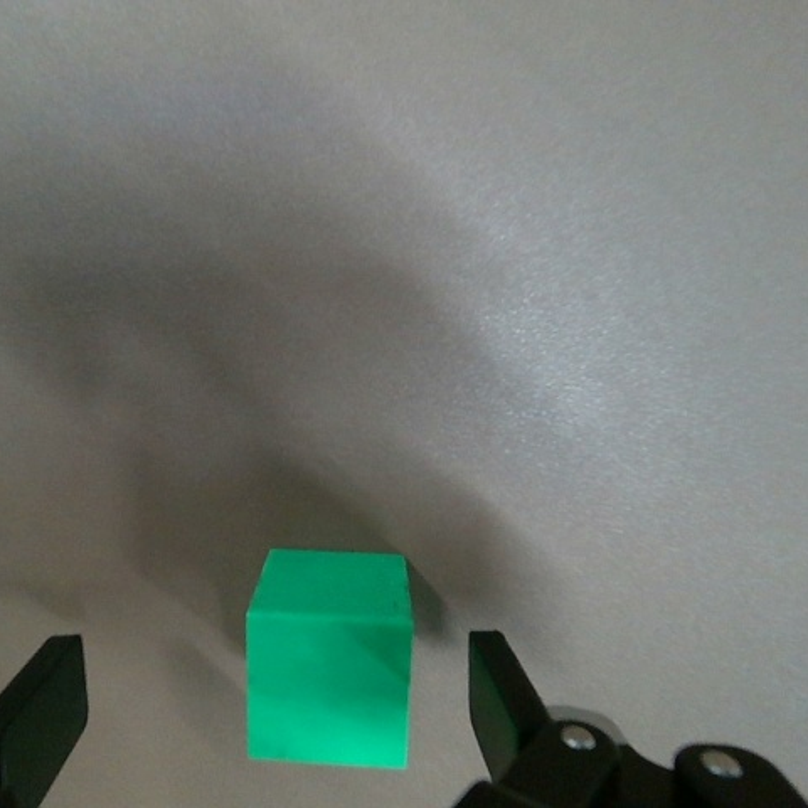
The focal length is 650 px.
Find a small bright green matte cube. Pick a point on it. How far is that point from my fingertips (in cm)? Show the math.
Where the fingertips would meet: at (277, 643), depth ~ 16.4 cm
Small bright green matte cube: at (329, 621), depth ~ 12.6 cm
Forward = object depth - fingertip depth = 12.6 - 16.4 = -3.8 cm
Right of the fingertips ~ 1.2 cm
Down from the fingertips ~ -1.8 cm
Distance = sqrt(forward**2 + right**2 + down**2) = sqrt((-3.8)**2 + 1.2**2 + (-1.8)**2) = 4.4 cm
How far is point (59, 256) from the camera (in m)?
0.149
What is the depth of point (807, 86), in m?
0.130
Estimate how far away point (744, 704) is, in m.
0.156
